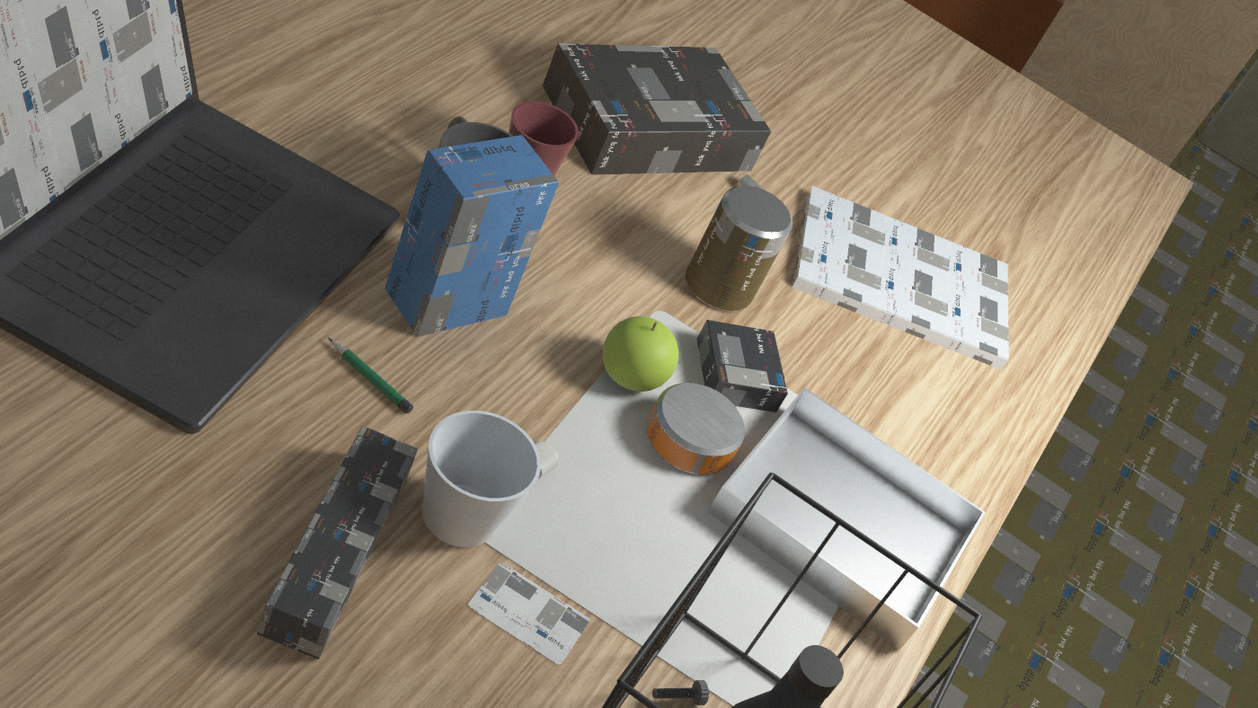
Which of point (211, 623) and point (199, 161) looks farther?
point (199, 161)

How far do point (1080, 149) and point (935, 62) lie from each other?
22.2 cm

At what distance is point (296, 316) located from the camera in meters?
1.292

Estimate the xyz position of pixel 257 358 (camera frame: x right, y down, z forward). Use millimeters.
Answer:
(-309, 4, 1245)

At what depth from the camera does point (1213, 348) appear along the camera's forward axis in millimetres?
3189

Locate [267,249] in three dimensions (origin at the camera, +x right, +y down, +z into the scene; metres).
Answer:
(-0.322, -0.093, 1.335)

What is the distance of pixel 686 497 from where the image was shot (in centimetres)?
131.4

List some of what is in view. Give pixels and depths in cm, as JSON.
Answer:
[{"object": "book", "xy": [903, 278], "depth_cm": 161.6}, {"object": "box", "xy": [469, 233], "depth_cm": 126.5}]

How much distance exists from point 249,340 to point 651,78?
0.590 m

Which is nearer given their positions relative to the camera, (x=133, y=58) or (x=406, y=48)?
(x=133, y=58)

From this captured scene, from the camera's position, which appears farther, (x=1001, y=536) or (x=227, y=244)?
(x=1001, y=536)

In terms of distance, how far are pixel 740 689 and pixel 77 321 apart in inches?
24.01

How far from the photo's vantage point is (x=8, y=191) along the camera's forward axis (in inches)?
48.21

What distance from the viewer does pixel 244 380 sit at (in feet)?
4.038

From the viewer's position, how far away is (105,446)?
1152mm

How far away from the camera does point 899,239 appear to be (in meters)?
1.664

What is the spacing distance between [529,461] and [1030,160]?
3.239 ft

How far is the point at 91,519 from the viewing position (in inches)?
43.45
